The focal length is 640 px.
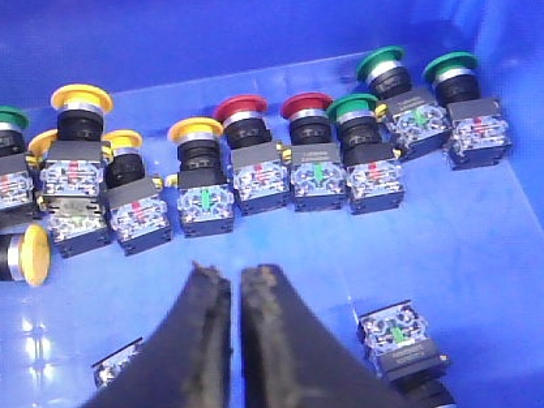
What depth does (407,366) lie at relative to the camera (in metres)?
0.361

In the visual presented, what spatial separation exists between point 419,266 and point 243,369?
1.019ft

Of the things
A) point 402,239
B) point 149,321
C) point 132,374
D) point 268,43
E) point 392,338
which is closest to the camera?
point 132,374

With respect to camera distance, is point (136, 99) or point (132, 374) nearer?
point (132, 374)

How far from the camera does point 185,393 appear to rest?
0.078m

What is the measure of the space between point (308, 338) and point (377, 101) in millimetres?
370

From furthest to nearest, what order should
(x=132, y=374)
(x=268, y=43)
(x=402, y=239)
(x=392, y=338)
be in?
(x=268, y=43)
(x=402, y=239)
(x=392, y=338)
(x=132, y=374)

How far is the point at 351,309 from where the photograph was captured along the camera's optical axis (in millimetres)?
407

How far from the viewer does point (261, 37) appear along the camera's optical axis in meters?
0.452

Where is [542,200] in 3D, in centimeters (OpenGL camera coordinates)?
(17.3, 0.3, -42.6)

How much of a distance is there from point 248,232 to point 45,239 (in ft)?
0.429

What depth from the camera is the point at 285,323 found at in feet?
0.325

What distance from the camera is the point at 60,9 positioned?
38.3cm

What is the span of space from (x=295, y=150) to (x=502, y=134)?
0.449ft

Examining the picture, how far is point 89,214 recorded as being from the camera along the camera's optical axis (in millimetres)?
397

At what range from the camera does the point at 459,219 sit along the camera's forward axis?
1.429 ft

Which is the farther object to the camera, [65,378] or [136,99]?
[136,99]

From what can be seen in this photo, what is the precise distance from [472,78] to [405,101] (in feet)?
0.168

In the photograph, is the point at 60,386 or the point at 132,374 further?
the point at 60,386

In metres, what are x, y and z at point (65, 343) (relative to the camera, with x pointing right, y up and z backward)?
(-0.125, -0.084, -0.389)

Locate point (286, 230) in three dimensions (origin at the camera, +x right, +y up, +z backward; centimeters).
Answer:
(0.9, -1.7, -43.2)

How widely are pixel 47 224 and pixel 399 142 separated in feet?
0.788

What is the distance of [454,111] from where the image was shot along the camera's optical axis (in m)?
0.439
